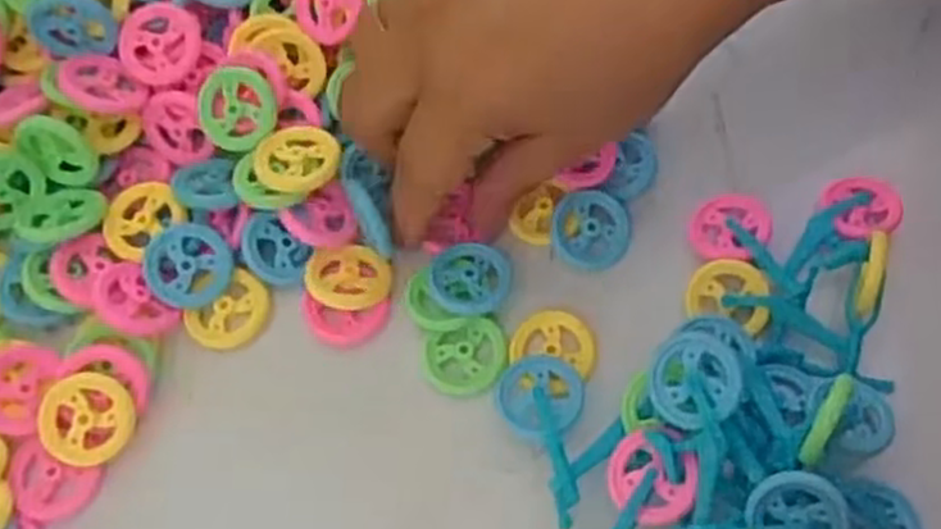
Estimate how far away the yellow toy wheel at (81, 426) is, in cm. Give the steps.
Edge pixels: (36, 419), (138, 419)
True size: about 3.4 cm
Apparent size = 138 - 36 = 102 px
Focal length: about 960 px
Distance = focal length * true size / apparent size = 960 * 3.4 / 102 = 32.0 cm
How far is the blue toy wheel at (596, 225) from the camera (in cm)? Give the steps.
Edge pixels: (591, 189), (591, 271)
True size: about 3.0 cm
Apparent size = 271 - 189 = 82 px
Distance = focal length * true size / apparent size = 960 * 3.0 / 82 = 35.1 cm
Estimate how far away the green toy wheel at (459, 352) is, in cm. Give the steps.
Edge pixels: (423, 357), (506, 357)
True size: about 2.9 cm
Apparent size = 506 - 423 = 83 px
Distance = focal length * true size / apparent size = 960 * 2.9 / 83 = 33.5 cm
